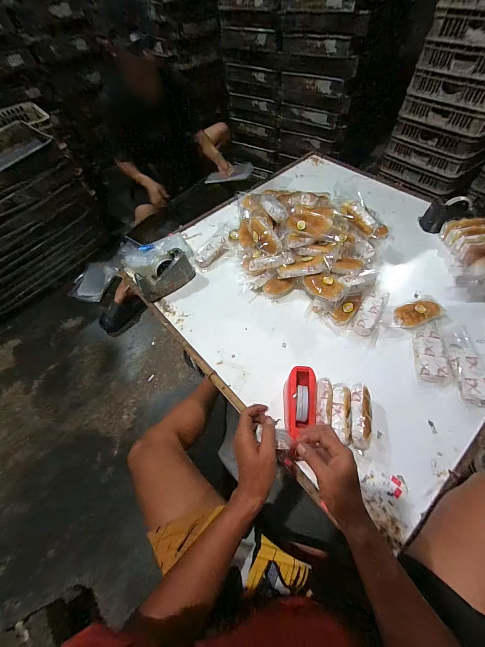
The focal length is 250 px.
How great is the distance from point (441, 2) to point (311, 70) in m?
0.543

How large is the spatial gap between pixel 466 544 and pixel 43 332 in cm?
182.3

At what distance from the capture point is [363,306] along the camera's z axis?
791mm

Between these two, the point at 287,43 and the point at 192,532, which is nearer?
the point at 192,532

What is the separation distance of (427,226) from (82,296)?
1633 mm

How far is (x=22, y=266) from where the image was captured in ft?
4.298

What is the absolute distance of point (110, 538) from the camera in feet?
2.866

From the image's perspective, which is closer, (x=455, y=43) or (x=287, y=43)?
(x=455, y=43)

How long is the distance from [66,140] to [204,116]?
35.34 inches

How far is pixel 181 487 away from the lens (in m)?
0.550

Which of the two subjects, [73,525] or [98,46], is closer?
[73,525]

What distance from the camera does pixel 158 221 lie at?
4.391ft

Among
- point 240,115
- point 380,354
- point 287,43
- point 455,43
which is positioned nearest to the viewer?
point 380,354

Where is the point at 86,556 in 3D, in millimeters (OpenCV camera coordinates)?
(-520, 777, 842)

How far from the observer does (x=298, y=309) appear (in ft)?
2.755

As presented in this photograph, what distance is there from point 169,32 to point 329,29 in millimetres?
927

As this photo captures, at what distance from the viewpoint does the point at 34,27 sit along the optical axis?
4.727ft

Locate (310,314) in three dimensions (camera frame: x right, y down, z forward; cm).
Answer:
(22.2, -2.9, 82.4)

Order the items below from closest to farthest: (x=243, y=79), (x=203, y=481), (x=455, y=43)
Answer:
(x=203, y=481) < (x=455, y=43) < (x=243, y=79)

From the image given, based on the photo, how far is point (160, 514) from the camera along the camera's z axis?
504 mm

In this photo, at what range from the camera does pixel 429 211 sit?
1.026 meters

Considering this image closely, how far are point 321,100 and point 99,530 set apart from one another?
219.9cm

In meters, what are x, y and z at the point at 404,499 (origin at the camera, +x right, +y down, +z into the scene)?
(0.361, 0.393, 0.564)
